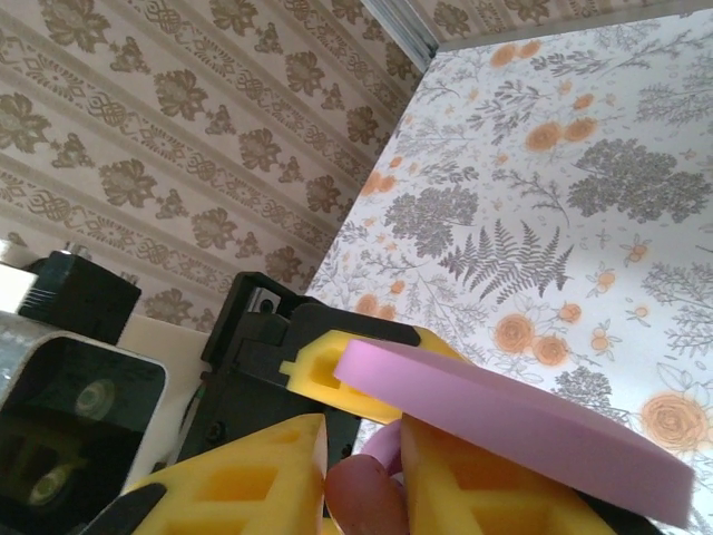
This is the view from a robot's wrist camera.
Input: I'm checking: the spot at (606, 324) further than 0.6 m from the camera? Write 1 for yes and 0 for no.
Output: 0
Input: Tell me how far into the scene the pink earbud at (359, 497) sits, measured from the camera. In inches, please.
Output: ~3.3 in
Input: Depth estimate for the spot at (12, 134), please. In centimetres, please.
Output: ~50.5 cm
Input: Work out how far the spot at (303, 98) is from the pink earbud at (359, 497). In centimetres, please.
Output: ~69.6 cm
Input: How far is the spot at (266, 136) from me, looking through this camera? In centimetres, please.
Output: ~68.1 cm
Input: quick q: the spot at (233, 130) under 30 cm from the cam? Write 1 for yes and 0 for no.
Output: 0
